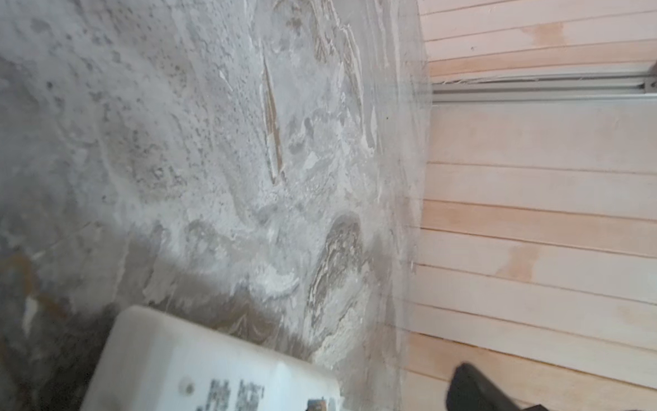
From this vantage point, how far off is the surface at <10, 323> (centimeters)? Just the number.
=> 7.1
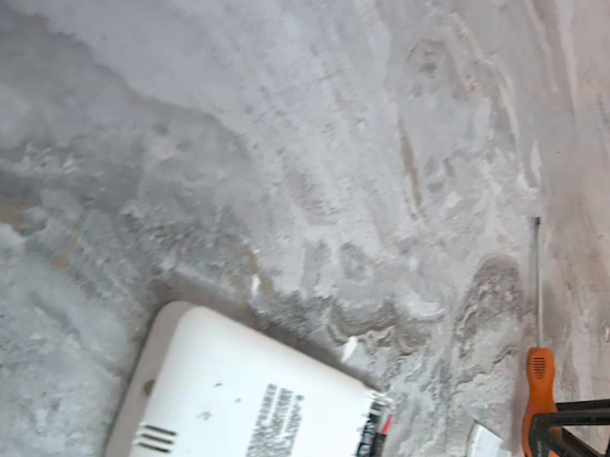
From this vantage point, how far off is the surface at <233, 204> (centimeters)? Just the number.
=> 18.8
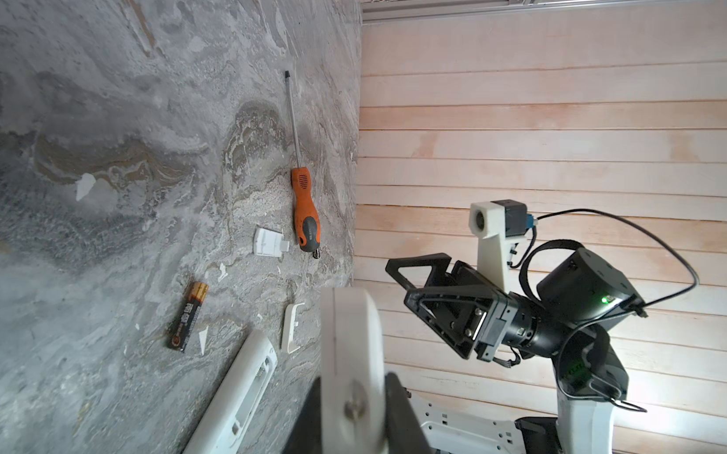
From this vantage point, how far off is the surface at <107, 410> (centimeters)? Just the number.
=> 15.3
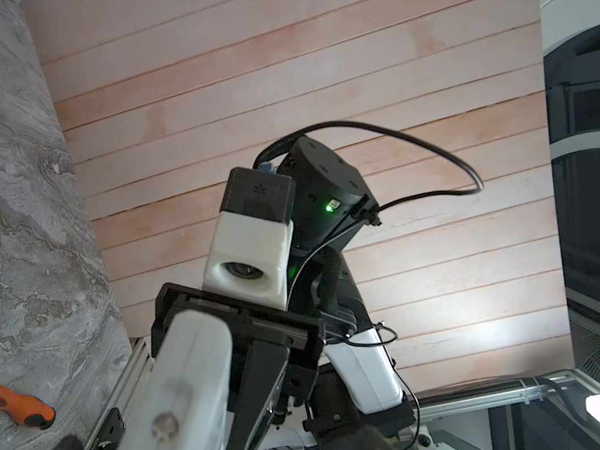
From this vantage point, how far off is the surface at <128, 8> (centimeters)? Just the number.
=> 68.7
